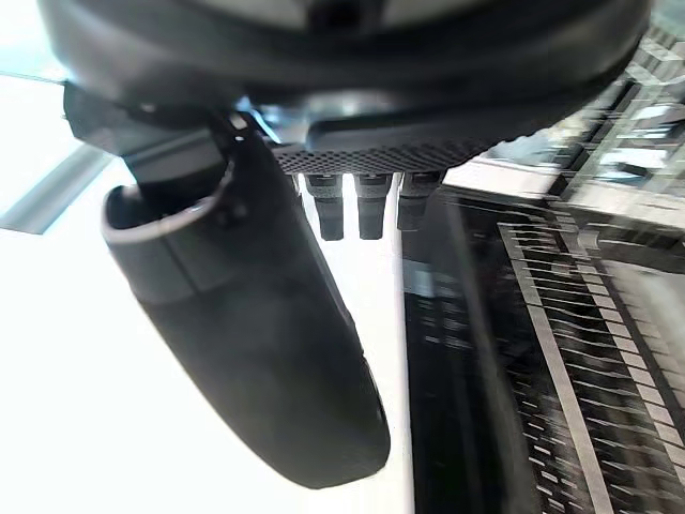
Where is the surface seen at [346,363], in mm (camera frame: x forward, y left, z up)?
(68, 0, -22)

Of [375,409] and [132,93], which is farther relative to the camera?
[375,409]

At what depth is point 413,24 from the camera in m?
0.040

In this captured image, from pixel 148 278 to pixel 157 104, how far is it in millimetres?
26

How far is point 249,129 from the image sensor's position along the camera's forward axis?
5.3 cm

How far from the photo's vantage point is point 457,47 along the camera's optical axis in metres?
0.042

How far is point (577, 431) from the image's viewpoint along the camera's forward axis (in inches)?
13.82

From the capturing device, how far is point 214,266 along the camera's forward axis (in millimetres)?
50

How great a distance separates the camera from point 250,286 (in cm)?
5.3

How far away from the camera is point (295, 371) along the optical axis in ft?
0.202

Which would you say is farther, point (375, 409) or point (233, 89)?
point (375, 409)

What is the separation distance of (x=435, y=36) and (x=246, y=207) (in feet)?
0.114

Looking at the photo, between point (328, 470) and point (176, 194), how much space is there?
7.1 centimetres

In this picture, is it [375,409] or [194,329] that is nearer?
[194,329]

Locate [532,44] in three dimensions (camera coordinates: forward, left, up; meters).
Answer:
(0.043, -0.025, 0.029)

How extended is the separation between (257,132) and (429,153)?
0.039m

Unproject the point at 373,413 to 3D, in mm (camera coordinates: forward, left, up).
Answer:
(81, -7, -38)

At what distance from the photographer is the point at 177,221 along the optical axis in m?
0.046

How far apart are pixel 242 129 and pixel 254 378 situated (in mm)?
44

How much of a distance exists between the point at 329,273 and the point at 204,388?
0.032m

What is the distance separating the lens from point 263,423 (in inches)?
2.59
